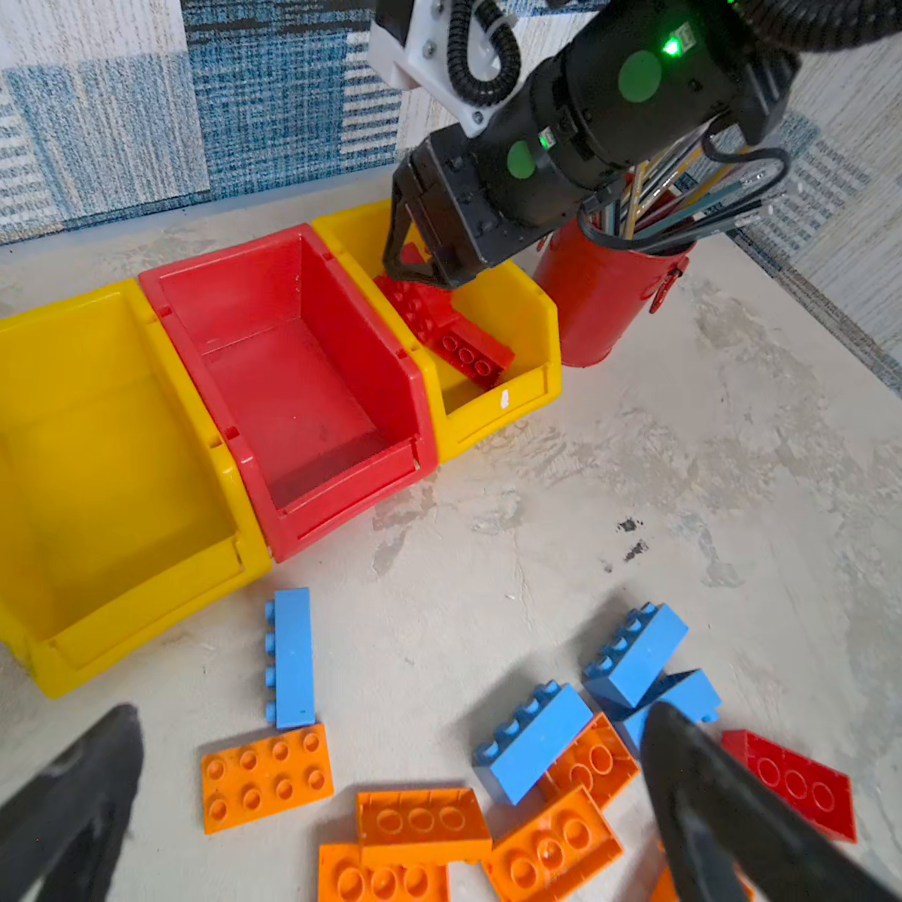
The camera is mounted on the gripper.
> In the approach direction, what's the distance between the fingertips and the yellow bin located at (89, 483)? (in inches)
8
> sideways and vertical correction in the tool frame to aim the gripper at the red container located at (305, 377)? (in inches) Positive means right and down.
(-2, +2)
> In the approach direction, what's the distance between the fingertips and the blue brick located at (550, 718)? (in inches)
5
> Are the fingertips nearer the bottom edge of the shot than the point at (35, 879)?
no
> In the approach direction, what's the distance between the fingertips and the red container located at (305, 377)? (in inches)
12
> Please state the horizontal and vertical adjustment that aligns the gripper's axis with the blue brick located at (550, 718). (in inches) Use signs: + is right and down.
(+4, +6)
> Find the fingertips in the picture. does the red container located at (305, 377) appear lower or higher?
higher
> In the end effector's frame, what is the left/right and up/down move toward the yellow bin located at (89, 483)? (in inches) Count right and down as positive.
(-7, +3)
